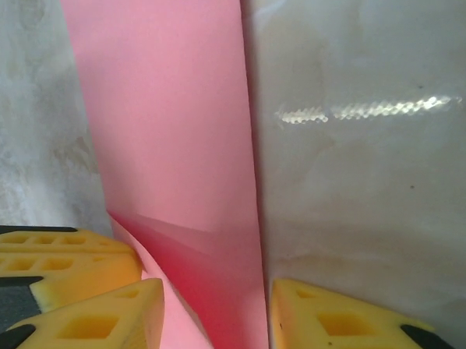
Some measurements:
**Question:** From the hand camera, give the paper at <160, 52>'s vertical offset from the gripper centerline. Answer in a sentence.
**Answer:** That's 65 mm up, gripper frame.

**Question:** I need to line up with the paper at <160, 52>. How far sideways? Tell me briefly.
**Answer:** Roughly 20 mm to the left for the paper at <160, 52>.

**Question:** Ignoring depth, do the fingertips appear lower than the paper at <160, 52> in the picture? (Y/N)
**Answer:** Y.

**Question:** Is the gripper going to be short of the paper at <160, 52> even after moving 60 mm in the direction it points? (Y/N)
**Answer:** N

